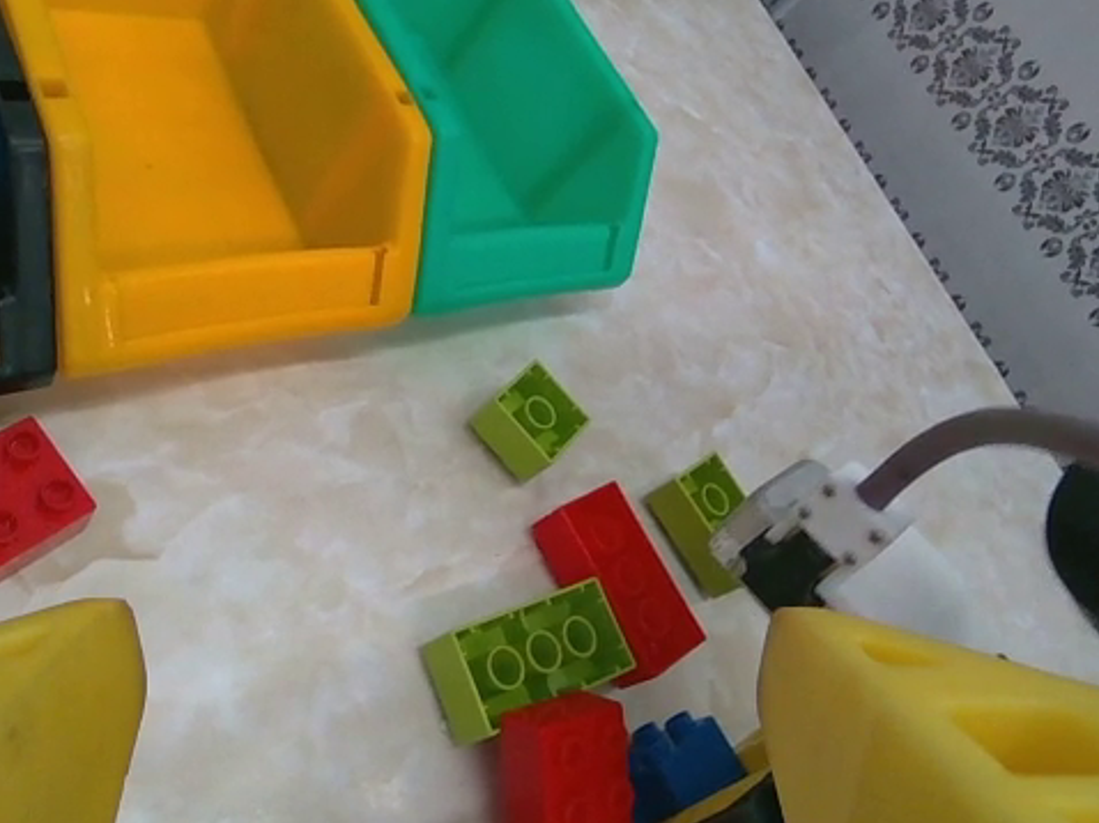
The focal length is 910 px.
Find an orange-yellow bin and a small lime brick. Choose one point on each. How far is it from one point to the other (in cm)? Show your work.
Orange-yellow bin: pixel (237, 134), depth: about 36.2 cm
Small lime brick: pixel (529, 426), depth: about 33.5 cm
Difference across the image: about 16.1 cm
Depth difference = 36.2 - 33.5 = 2.7 cm
Straight-line distance = sqrt(difference across the image^2 + depth difference^2) = sqrt(16.1^2 + 2.7^2) = 16.3 cm
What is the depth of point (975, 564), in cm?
46.7
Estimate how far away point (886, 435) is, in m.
0.49
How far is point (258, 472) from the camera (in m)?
0.29
